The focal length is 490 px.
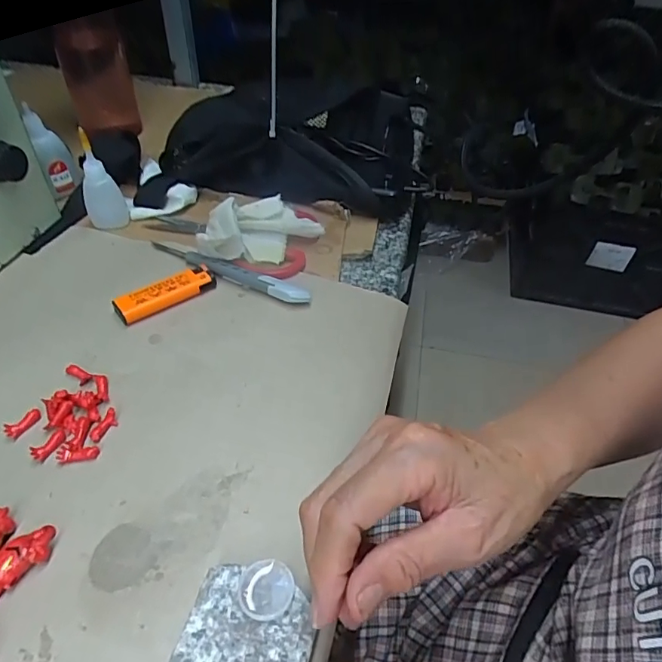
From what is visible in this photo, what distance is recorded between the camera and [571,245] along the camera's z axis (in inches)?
56.80

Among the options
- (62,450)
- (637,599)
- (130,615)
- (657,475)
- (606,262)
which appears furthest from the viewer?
(606,262)

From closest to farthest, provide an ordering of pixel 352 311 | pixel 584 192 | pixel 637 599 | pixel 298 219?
pixel 637 599, pixel 352 311, pixel 298 219, pixel 584 192

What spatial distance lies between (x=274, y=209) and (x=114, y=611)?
1.094 feet

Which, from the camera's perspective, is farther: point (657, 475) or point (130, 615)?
point (130, 615)

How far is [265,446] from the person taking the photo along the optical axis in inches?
12.64

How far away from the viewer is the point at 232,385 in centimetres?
34.9

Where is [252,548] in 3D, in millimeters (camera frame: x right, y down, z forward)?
(-44, 121, 272)

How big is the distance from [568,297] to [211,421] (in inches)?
60.20

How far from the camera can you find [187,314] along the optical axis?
392 millimetres

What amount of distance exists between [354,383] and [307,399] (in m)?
0.038

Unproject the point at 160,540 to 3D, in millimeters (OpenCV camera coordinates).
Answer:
(-95, 118, 274)

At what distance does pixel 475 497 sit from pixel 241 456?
0.524 feet

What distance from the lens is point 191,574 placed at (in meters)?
0.262

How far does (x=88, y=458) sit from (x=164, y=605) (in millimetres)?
105

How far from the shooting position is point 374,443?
213 mm

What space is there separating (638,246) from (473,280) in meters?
0.527

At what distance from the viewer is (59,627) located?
24.3 cm

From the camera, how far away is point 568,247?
4.739 feet

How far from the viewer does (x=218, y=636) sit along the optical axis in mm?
228

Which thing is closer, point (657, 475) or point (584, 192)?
point (657, 475)

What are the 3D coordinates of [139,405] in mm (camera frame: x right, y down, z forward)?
(-132, 51, 336)
